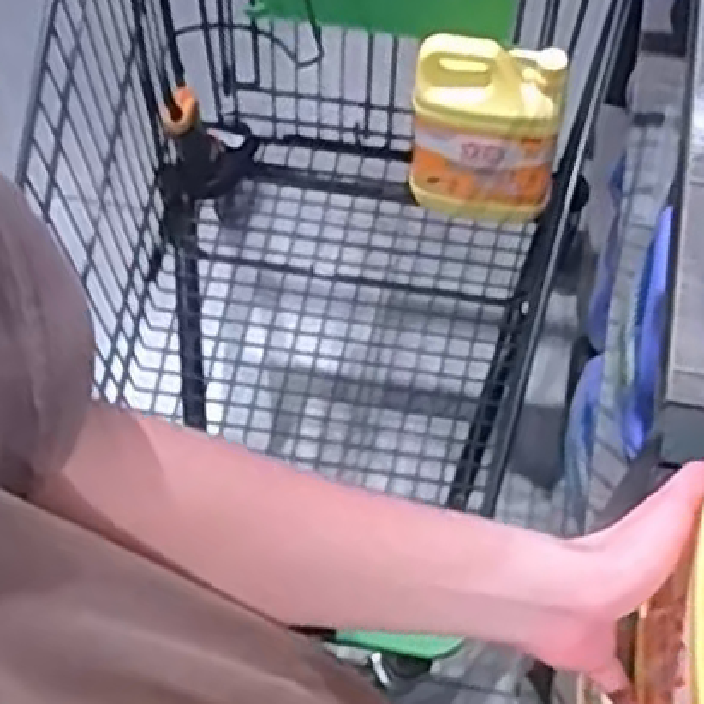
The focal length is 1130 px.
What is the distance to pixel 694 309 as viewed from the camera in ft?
2.258

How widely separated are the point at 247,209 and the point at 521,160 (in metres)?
0.300

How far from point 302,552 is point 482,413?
67.1 cm

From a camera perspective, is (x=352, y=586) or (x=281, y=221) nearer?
(x=352, y=586)

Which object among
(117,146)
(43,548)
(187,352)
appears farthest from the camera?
(187,352)

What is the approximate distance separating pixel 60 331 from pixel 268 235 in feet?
2.737

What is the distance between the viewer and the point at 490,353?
113.3 cm

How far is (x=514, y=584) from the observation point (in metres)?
0.477

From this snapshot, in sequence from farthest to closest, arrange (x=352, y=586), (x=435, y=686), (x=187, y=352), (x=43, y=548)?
(x=435, y=686), (x=187, y=352), (x=352, y=586), (x=43, y=548)

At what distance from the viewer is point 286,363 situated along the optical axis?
44.53 inches

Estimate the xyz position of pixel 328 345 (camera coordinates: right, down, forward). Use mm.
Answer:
(-24, -7, 1137)

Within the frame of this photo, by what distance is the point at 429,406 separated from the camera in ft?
3.636

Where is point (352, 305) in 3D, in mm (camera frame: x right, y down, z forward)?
(0, -47, 1161)

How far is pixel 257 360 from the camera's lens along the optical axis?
1.131 meters

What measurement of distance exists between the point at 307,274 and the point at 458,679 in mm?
556

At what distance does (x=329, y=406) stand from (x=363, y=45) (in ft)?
1.198

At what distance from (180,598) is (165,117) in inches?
31.50

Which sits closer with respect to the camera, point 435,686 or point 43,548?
point 43,548

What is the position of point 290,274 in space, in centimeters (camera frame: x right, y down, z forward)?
(-6.4, -8.0, 117.8)

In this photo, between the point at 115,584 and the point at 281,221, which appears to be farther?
the point at 281,221

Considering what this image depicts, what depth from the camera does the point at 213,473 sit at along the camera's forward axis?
1.439 feet

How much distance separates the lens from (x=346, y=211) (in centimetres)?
122.1

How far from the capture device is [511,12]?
1.062 m
